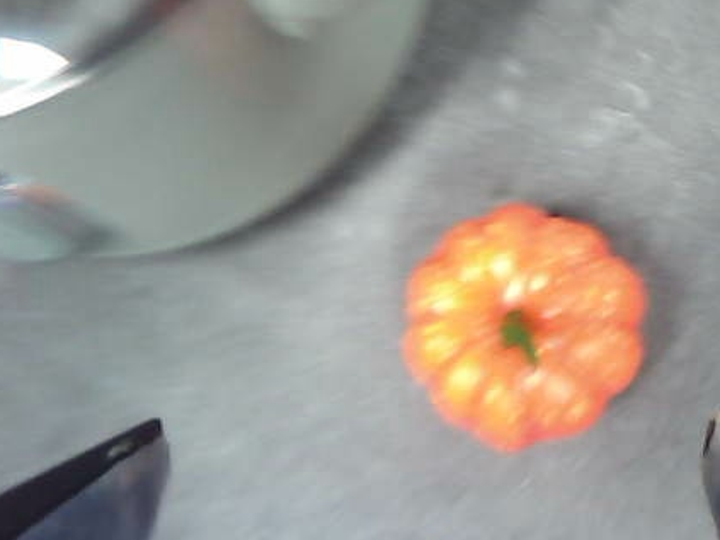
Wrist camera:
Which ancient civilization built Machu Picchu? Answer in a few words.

The Inca

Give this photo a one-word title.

Pumpkin

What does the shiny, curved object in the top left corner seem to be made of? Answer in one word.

Metal

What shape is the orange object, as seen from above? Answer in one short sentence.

It is roundish with a lobed, scalloped edge.

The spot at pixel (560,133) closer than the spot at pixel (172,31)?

no

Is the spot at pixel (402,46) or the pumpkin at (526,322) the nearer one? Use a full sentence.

In the depth comparison of the spot at pixel (402,46) and the pumpkin at (526,322), the closer one is the pumpkin at (526,322).

